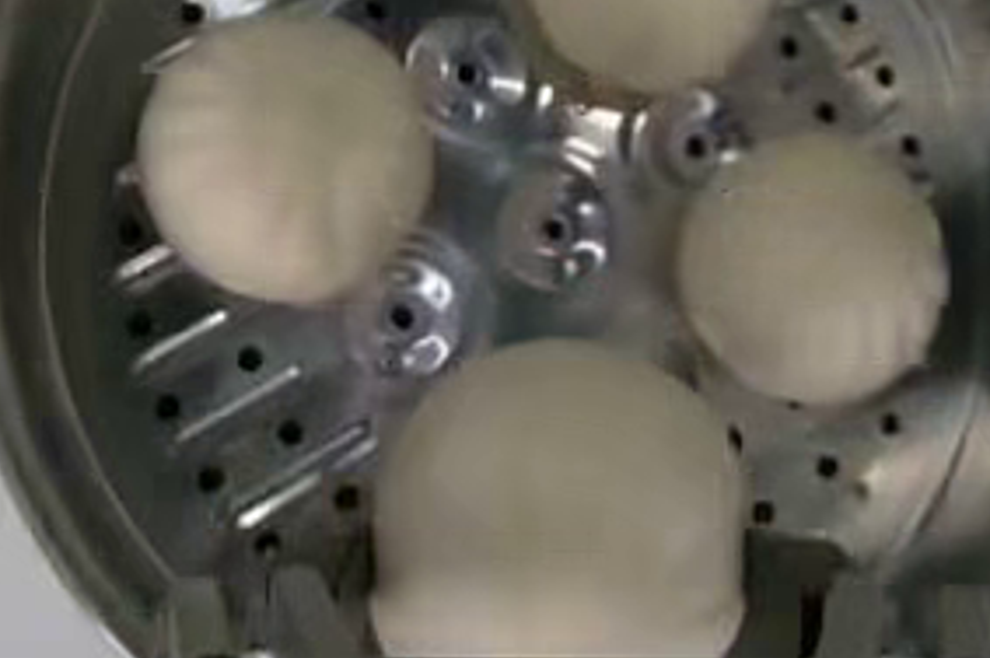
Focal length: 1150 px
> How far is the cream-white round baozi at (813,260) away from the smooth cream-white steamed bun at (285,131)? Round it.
14cm.
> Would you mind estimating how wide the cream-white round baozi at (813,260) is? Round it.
7cm.
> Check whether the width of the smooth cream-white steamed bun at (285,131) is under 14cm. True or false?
True.
